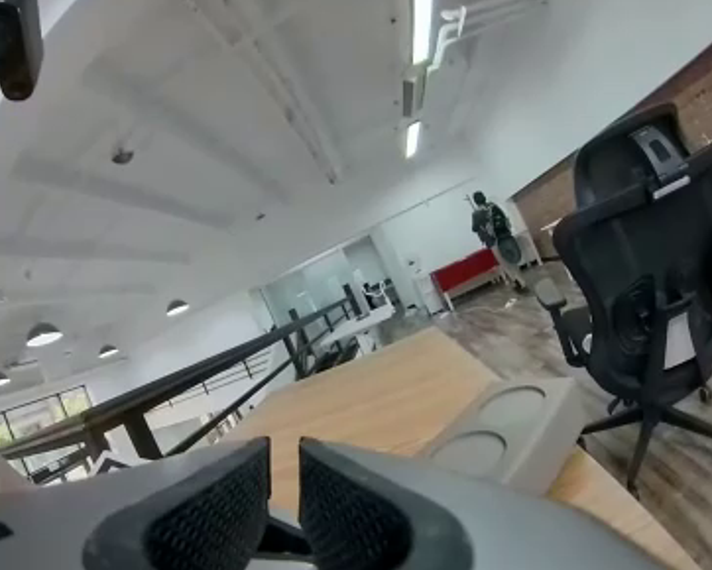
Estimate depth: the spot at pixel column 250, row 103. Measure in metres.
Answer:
about 3.009 metres
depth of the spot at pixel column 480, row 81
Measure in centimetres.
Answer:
about 420.3 centimetres
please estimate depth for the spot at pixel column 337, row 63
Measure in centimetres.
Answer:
about 305.1 centimetres
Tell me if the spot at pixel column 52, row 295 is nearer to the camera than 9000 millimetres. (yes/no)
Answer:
yes
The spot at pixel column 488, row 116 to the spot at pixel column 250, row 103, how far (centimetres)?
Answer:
about 392.8 centimetres
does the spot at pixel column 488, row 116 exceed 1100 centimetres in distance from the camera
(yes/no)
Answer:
no
